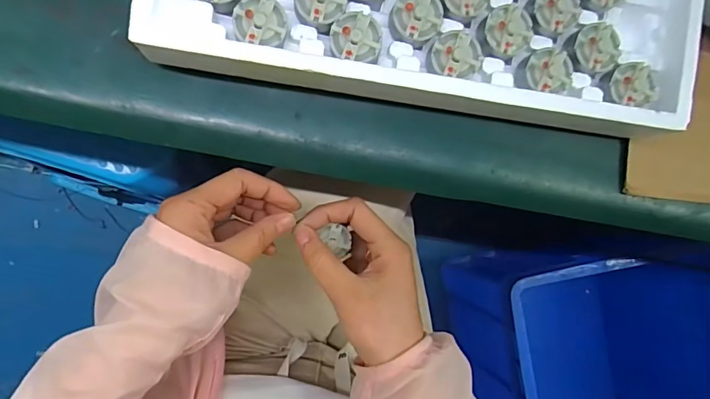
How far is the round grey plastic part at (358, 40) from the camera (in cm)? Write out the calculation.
Endpoints: (330, 37), (382, 37)
Real size ≈ 3.2 cm
Size in pixels = 382 - 330 = 52 px
Focal length ≈ 460 px
Distance from the camera = focal length · real size / size in pixels = 460 · 3.2 / 52 = 28.3 cm
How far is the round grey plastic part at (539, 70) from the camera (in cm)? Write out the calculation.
Endpoints: (514, 71), (573, 71)
Real size ≈ 3.8 cm
Size in pixels = 573 - 514 = 59 px
Distance from the camera = focal length · real size / size in pixels = 460 · 3.8 / 59 = 29.6 cm
